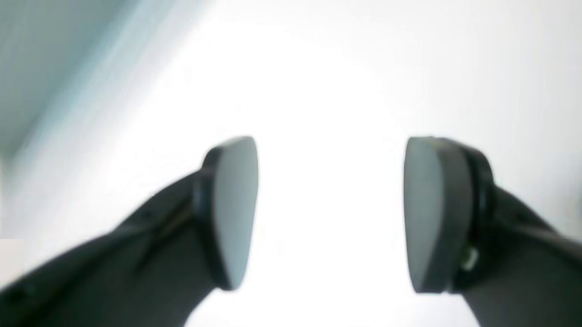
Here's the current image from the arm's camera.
Farther one, the spot at column 495, row 56 or the spot at column 359, row 125? Return JSON. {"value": "spot at column 359, row 125"}
Distance of the spot at column 405, row 282 from camera < 40 cm? Return JSON. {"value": true}
Is the spot at column 389, row 298 in front of the spot at column 190, row 57, as seen from the camera? Return JSON. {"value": true}
Which is more close to camera, the spot at column 19, row 208 or the spot at column 327, row 309? Return JSON. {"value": "spot at column 327, row 309"}
Quick check: how far is the spot at column 327, row 309 from the spot at column 389, row 298 in cm? Return JSON. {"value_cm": 5.0}
Please give distance of the spot at column 359, row 125 from the spot at column 495, row 56. Answer in cm. Return JSON. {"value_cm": 11.0}
